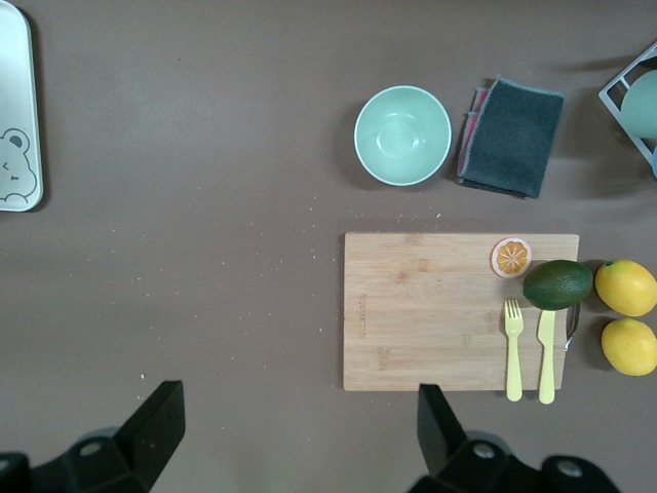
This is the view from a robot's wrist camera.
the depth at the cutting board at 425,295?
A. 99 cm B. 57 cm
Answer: B.
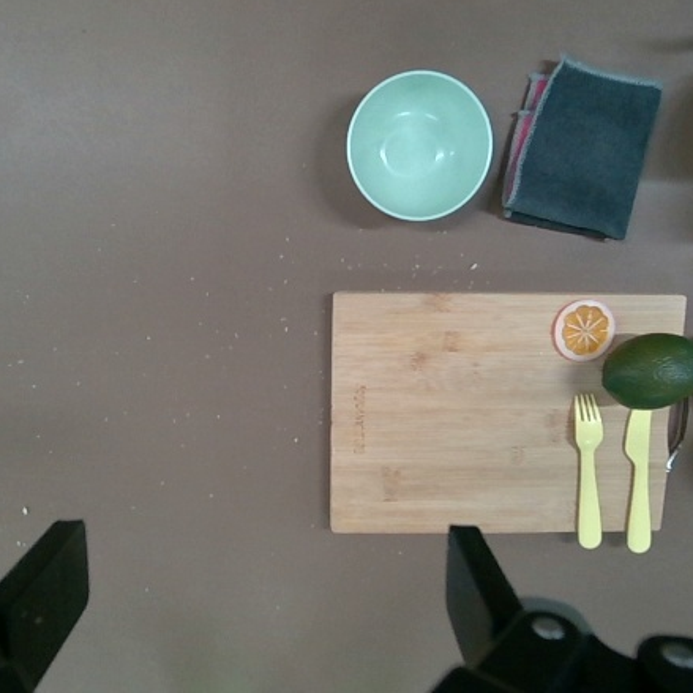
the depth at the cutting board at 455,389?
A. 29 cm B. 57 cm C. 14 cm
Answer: B.
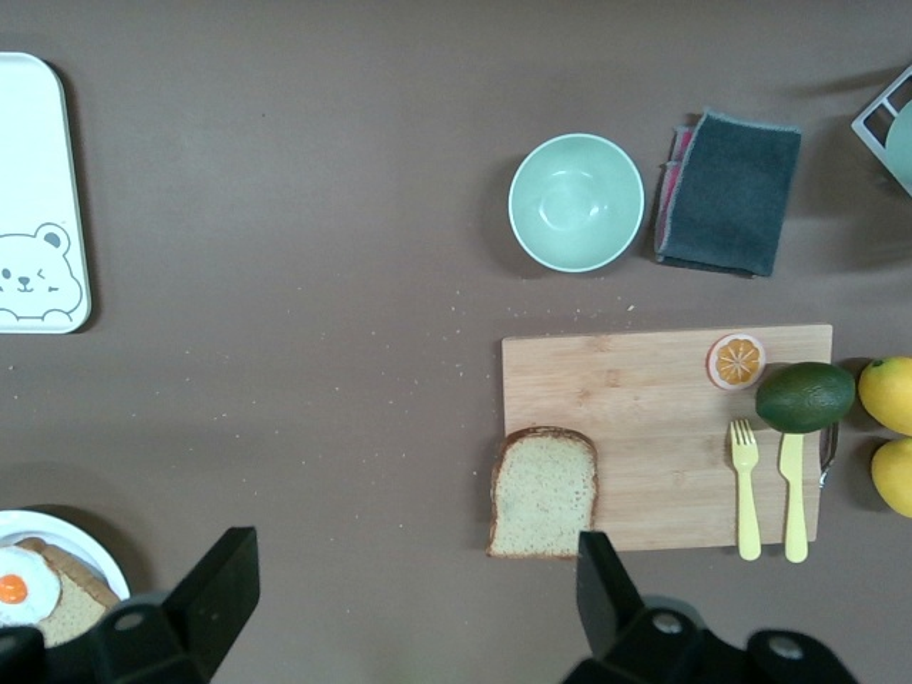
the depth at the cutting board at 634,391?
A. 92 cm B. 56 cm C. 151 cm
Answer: B.
